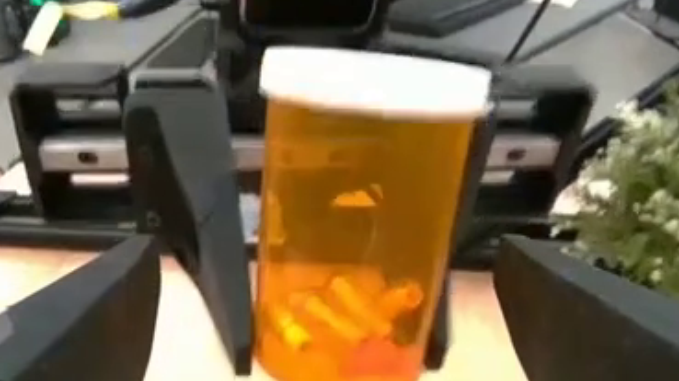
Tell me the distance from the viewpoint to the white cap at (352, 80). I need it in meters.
0.104 meters
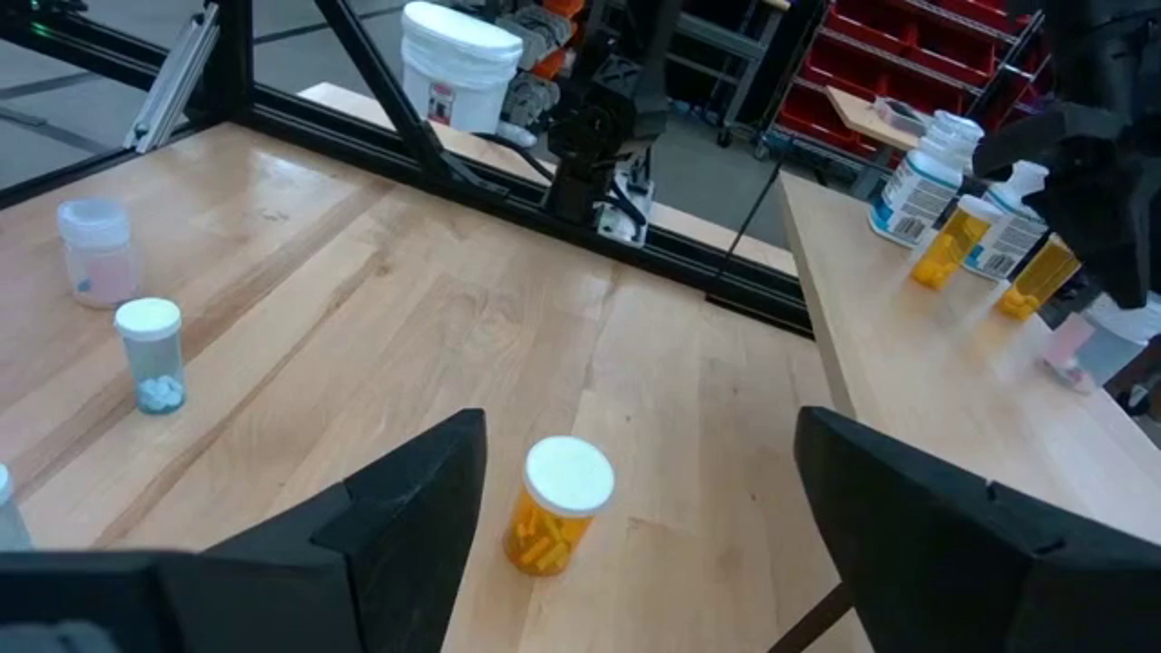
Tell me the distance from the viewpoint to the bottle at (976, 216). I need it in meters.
0.373 meters
